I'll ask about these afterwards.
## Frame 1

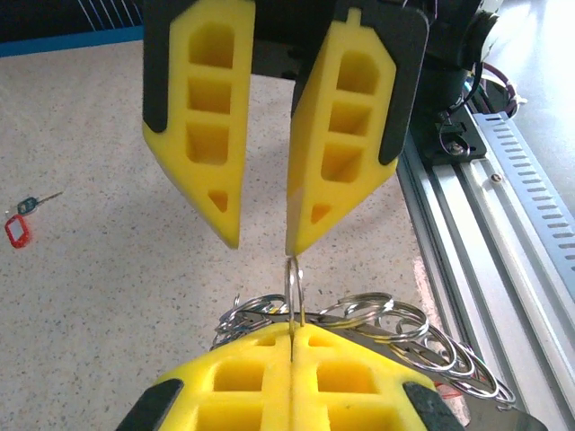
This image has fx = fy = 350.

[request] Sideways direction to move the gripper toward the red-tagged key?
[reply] Left
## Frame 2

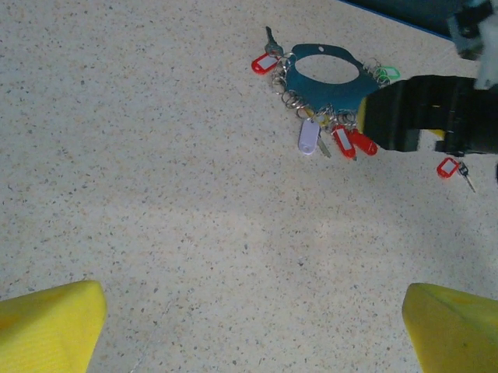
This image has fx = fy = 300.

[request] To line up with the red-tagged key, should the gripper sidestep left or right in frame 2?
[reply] Right
